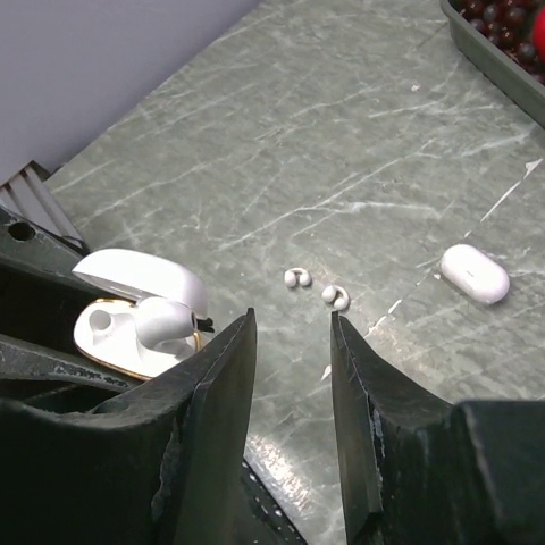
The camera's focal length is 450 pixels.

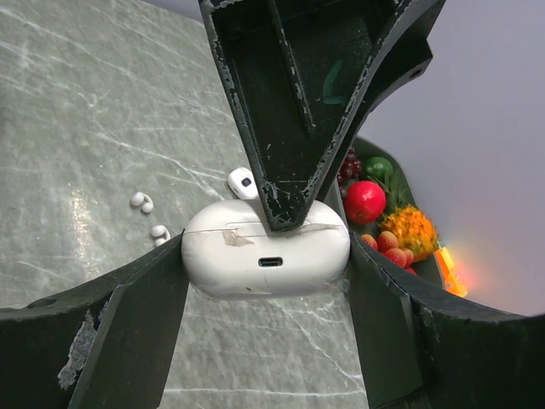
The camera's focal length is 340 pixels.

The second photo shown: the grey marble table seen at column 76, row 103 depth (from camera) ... 427mm.
